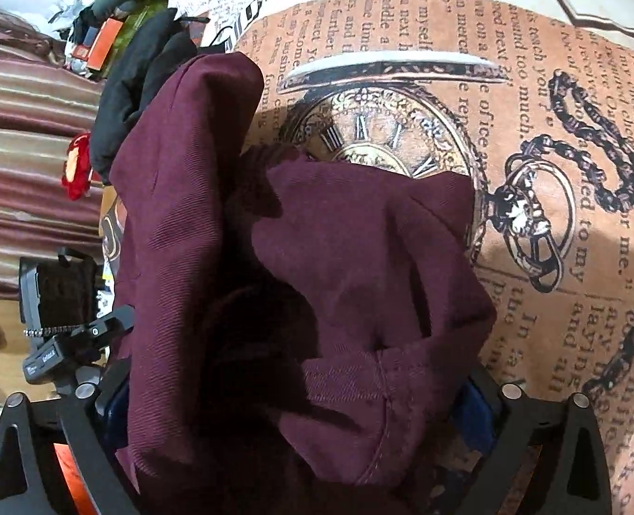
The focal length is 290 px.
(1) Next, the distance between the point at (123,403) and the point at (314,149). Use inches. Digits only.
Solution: 5.3
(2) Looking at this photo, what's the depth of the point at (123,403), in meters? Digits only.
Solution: 0.063
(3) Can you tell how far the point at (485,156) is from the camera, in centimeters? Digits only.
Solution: 9.5
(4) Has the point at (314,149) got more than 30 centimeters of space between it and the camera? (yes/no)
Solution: no
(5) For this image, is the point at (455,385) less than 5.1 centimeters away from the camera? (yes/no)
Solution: no
